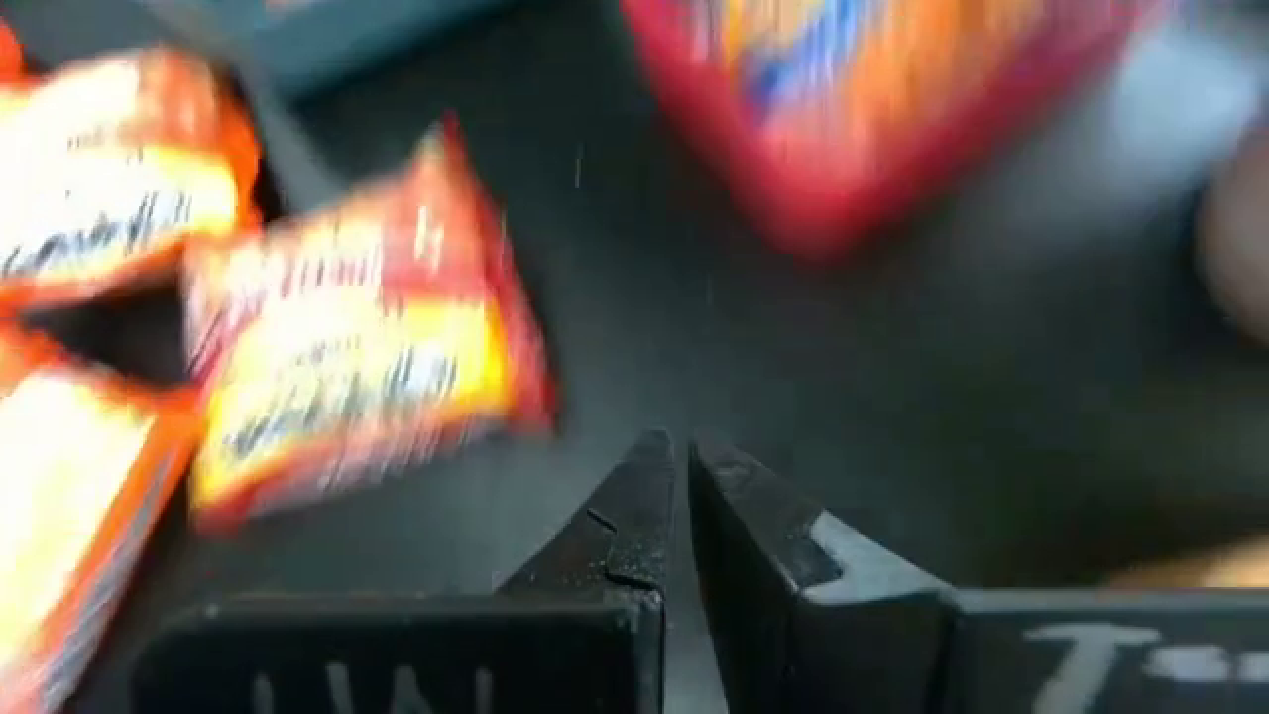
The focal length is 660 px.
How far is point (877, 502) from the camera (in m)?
0.214
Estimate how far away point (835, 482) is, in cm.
21.8
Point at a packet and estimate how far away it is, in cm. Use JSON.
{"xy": [363, 340], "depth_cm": 21.4}
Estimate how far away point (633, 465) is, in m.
0.090
